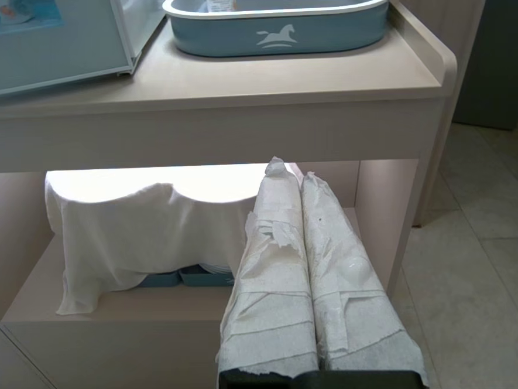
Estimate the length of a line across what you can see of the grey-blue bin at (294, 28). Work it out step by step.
True span ~ 31.4 cm
Endpoints: (172, 28), (386, 28)
Apparent span = 386 - 172 = 214 px
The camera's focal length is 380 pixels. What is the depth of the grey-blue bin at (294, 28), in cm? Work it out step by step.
Depth = focal length * true span / apparent span = 380 * 31.4 / 214 = 55.8 cm
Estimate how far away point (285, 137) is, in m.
0.498
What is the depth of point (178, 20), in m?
0.540
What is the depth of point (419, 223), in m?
1.471
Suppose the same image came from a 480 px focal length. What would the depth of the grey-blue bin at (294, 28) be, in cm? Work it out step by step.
Depth = focal length * true span / apparent span = 480 * 31.4 / 214 = 70.4 cm
